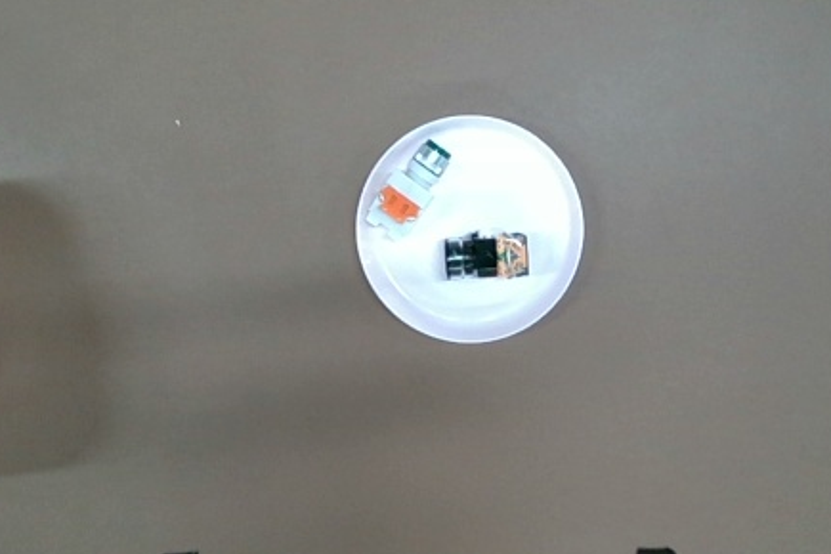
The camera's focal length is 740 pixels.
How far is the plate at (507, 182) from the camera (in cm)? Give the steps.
Real size ~ 18.5 cm
Opposite edges: (389, 309), (549, 150)
Size in the image = sqrt((549 - 389)**2 + (309 - 150)**2) = 226 px
Distance from the camera = focal length * real size / size in the image = 740 * 18.5 / 226 = 60.6 cm
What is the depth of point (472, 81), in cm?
60.1
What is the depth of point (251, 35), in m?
0.60
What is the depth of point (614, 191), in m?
0.61
